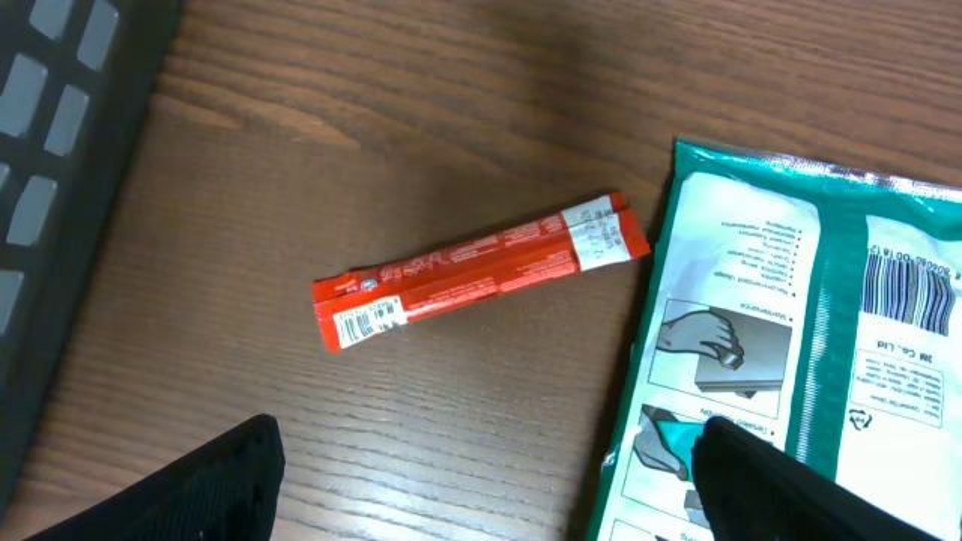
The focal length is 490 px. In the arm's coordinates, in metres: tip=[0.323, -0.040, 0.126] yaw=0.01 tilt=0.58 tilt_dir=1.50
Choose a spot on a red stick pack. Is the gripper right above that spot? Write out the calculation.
Red stick pack: at (372, 299)
Where the gripper would land: (466, 377)
Error right in the picture ≈ -0.046 m
Error up in the picture ≈ 0.036 m
Picture right, in the arm's axes = (cos(yaw), sin(yaw)) = (cos(0.01), sin(0.01)) = (1.000, 0.010)
Picture up, in the arm's axes = (-sin(yaw), cos(yaw)) = (-0.010, 1.000)
Move = error right × picture right + error up × picture up = -0.046 × (1.000, 0.010) + 0.036 × (-0.010, 1.000) = (-0.046, 0.036) m
New position = tip + move = (0.323, -0.040) + (-0.046, 0.036) = (0.277, -0.004) m
Length of the move = √((-0.046)² + 0.036²) = 0.058 m
Lined up (within 0.02 m)? 0.058 ≥ 0.02, so no
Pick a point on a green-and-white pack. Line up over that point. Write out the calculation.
Green-and-white pack: at (800, 332)
Where the gripper would land: (466, 377)
Error right in the picture ≈ 0.136 m
Error up in the picture ≈ 0.022 m
Picture right, in the arm's axes = (cos(yaw), sin(yaw)) = (cos(0.01), sin(0.01)) = (1.000, 0.010)
Picture up, in the arm's axes = (-sin(yaw), cos(yaw)) = (-0.010, 1.000)
Move = error right × picture right + error up × picture up = 0.136 × (1.000, 0.010) + 0.022 × (-0.010, 1.000) = (0.136, 0.023) m
New position = tip + move = (0.323, -0.040) + (0.136, 0.023) = (0.459, -0.017) m
Length of the move = √(0.136² + 0.023²) = 0.138 m
Lined up before moving (within 0.02 m)? 0.138 ≥ 0.02, so no
